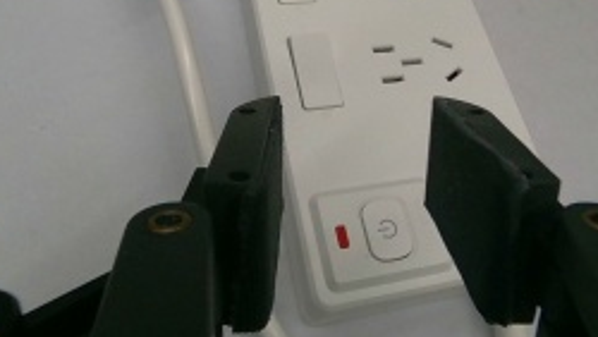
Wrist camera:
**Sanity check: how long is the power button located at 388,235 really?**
0.018 metres

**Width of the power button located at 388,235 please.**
0.012 metres

